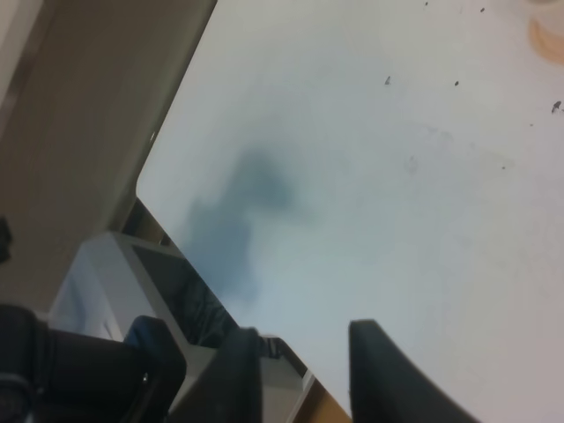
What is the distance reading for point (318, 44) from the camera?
1.767ft

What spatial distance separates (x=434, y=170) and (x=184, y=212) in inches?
14.22

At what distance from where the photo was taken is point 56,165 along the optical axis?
2.232 meters

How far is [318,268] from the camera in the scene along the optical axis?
43.7cm

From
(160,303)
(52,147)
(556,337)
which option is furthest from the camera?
(52,147)

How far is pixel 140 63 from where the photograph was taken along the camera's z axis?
6.947 ft

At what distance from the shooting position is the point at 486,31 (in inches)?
14.88

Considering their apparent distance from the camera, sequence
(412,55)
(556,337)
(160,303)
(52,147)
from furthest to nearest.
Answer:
(52,147) > (160,303) > (412,55) > (556,337)

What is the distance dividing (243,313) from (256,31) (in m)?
0.361

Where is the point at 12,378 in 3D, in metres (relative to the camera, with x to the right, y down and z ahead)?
(-0.222, 0.136, 0.445)

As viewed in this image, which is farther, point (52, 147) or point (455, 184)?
point (52, 147)

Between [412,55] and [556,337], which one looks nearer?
[556,337]

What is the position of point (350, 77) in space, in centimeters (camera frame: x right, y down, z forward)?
(6.4, -12.4, 48.3)

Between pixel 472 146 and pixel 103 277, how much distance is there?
4.639 ft

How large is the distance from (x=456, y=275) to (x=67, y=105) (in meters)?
2.027

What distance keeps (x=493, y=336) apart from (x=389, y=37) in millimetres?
267

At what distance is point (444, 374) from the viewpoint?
0.323 metres

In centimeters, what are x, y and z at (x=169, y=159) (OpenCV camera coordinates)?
(-15.5, -7.7, 74.6)

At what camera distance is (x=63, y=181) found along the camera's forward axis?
230.4 cm

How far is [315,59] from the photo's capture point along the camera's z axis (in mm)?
537

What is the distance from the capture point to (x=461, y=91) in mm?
381

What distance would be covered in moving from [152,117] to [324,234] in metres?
1.996

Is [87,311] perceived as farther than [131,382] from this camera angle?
Yes
